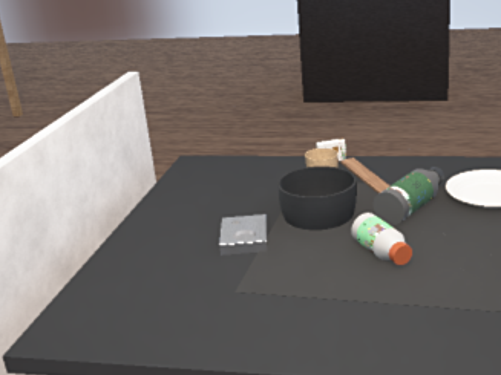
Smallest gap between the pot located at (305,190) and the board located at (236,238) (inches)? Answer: 1.1 inches
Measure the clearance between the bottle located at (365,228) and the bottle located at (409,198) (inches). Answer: 1.7 inches
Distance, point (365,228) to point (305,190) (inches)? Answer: 8.3 inches
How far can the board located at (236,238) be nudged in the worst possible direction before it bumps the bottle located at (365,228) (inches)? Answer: 5.0 inches
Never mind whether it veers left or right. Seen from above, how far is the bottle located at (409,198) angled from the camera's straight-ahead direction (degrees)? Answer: 44°
